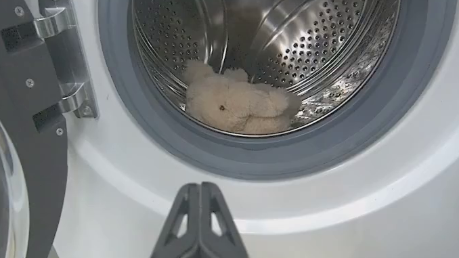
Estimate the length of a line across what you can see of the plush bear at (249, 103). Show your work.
Physical size ≈ 18.2 cm
Opposite edges: (187, 88), (293, 115)
Size in the image = √((293 - 187)² + (115 - 88)²) = 109 px
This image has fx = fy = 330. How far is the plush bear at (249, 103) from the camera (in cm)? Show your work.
Depth = focal length × physical size / size in the image = 330 × 18.2 / 109 = 55.1 cm
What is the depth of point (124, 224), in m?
0.465
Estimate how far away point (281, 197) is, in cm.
44.2
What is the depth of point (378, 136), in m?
0.378
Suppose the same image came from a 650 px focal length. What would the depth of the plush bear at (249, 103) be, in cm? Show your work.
Depth = focal length × physical size / size in the image = 650 × 18.2 / 109 = 108.5 cm
